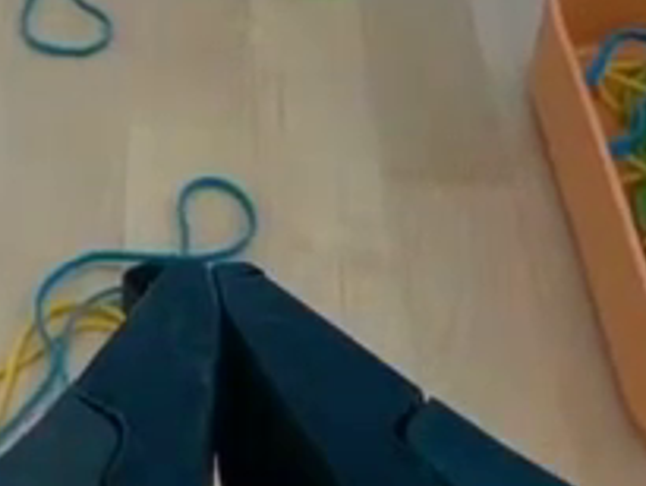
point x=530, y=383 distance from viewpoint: 35.1 cm
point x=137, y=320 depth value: 9.1 cm
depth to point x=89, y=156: 36.8 cm
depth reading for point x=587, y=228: 36.2 cm
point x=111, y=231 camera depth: 35.2 cm
